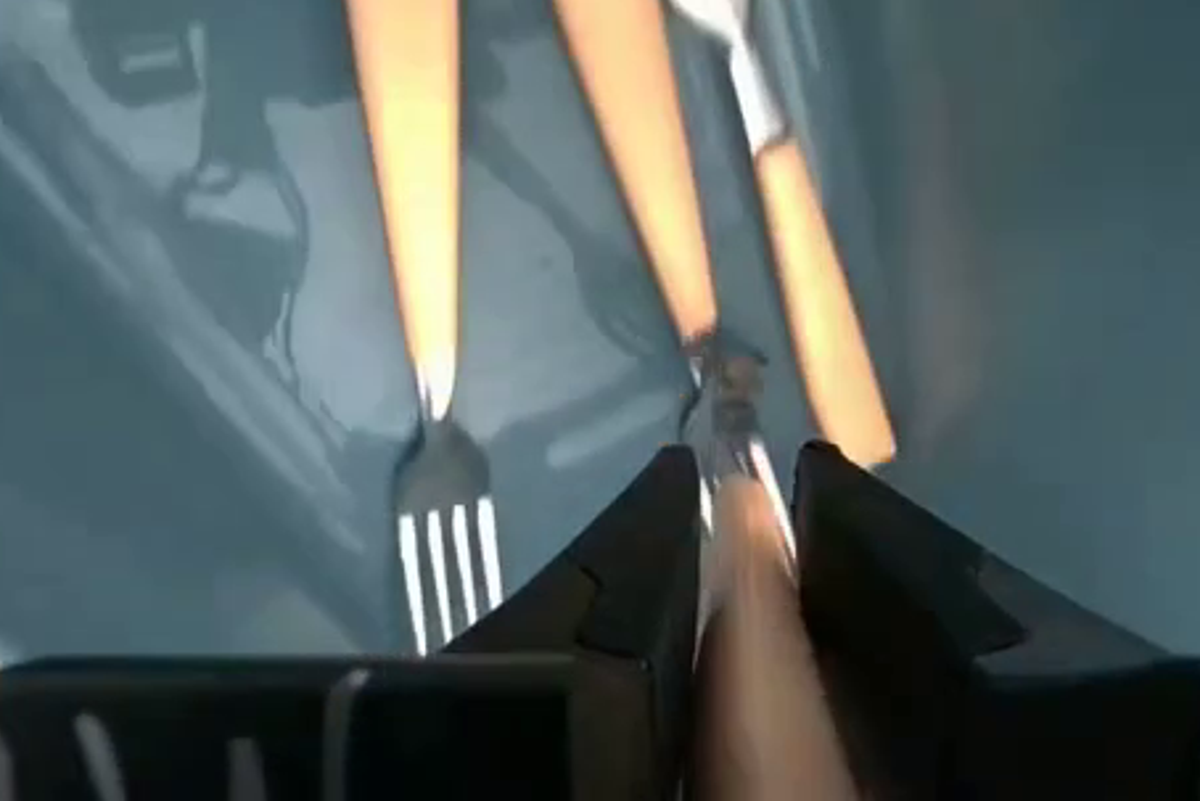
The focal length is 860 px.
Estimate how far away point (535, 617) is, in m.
0.063
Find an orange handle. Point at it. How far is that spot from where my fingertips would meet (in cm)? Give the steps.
Where the fingertips would meet: at (755, 477), depth ≈ 10.9 cm
Orange handle: at (833, 363), depth ≈ 22.8 cm
Forward = object depth − fingertip depth = 22.8 − 10.9 = 11.9 cm
Right of the fingertips ≈ 3.3 cm
Down from the fingertips ≈ -1.0 cm
Straight-line distance = √(forward² + right² + down²) = √(11.9² + 3.3² + (-1.0)²) = 12.4 cm
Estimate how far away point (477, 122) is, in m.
0.175
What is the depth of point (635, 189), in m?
0.188
